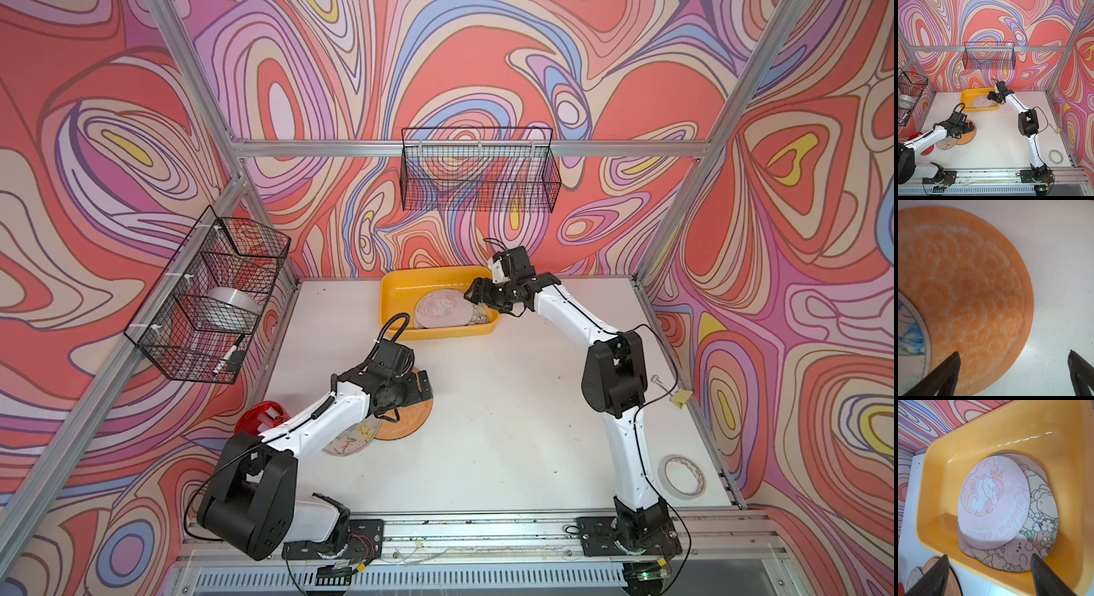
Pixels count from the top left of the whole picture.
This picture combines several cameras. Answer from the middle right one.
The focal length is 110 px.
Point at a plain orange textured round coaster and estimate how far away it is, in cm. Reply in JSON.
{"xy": [961, 281], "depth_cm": 13.1}
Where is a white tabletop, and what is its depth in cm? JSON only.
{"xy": [1093, 284], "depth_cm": 21.1}
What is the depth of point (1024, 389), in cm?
17.7
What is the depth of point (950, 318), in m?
0.130
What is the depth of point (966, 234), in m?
0.129
